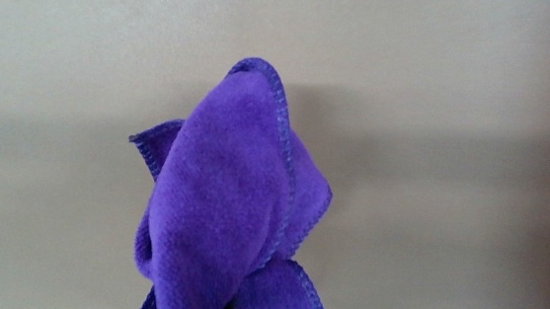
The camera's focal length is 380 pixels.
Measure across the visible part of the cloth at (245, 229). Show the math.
Physical span ≈ 8.2 cm
Opposite edges: (137, 230), (310, 229)
Apparent span = sqrt((310 - 137)^2 + (230 - 229)^2) = 173 px
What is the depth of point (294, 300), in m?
0.16
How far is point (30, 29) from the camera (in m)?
0.26
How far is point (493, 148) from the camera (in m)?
0.23
